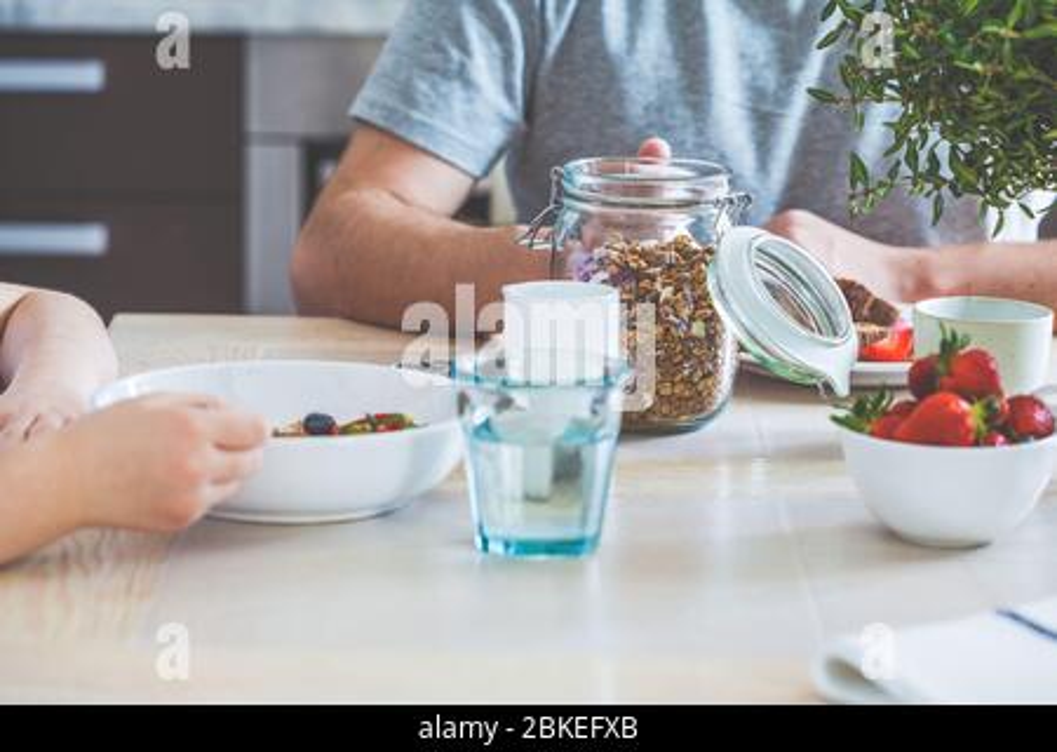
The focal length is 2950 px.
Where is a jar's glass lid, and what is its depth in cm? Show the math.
Pixel: (785, 309)
Opposite edges: (724, 236), (849, 391)
Size in the image = √((849 - 724)² + (391 - 236)²) = 199 px
True size ≈ 11.6 cm
Depth = focal length × true size / size in the image = 2950 × 11.6 / 199 = 172.0 cm
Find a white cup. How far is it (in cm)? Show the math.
Pixel: (560, 330)
Opposite edges: (503, 334), (618, 325)
Size in the image = √((618 - 503)² + (334 - 325)²) = 115 px
True size ≈ 6.8 cm
Depth = focal length × true size / size in the image = 2950 × 6.8 / 115 = 174.4 cm
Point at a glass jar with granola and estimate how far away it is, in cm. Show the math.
Pixel: (654, 276)
Opposite edges: (621, 158), (698, 426)
Size in the image = √((698 - 621)² + (426 - 158)²) = 279 px
True size ≈ 16.8 cm
Depth = focal length × true size / size in the image = 2950 × 16.8 / 279 = 177.6 cm
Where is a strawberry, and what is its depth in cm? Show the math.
Pixel: (943, 421)
Opposite edges: (896, 431), (983, 419)
Size in the image = √((983 - 896)² + (431 - 419)²) = 88 px
True size ≈ 4.5 cm
Depth = focal length × true size / size in the image = 2950 × 4.5 / 88 = 150.9 cm
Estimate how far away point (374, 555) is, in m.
1.544
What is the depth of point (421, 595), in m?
1.490
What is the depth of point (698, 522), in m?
1.603
